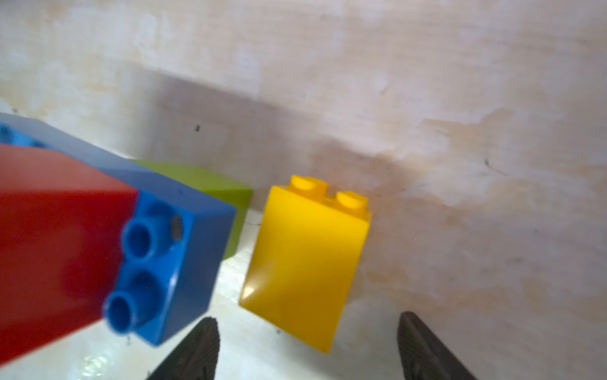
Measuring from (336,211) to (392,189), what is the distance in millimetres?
36

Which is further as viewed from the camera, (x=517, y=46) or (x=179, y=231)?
(x=517, y=46)

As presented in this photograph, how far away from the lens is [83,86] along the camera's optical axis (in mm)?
150

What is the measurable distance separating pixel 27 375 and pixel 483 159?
27.0cm

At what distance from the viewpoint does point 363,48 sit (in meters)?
0.10

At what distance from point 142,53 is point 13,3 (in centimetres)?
11.7

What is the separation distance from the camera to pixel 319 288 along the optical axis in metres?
0.08

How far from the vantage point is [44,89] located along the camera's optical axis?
0.16 m

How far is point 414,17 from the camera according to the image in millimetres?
99

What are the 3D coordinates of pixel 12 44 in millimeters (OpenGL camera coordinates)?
(-189, 88, -169)

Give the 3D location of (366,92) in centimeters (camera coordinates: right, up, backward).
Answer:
(2.6, 3.7, -10.4)

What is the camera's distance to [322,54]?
0.359ft

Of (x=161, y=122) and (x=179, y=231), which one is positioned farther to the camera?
(x=161, y=122)

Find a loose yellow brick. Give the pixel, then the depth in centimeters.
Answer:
(304, 265), 7.9 centimeters

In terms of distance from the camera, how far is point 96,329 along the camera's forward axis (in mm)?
148

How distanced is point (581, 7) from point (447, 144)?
0.06 meters

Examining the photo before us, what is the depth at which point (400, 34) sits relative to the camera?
0.10m

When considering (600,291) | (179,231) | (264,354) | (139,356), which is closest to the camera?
(179,231)
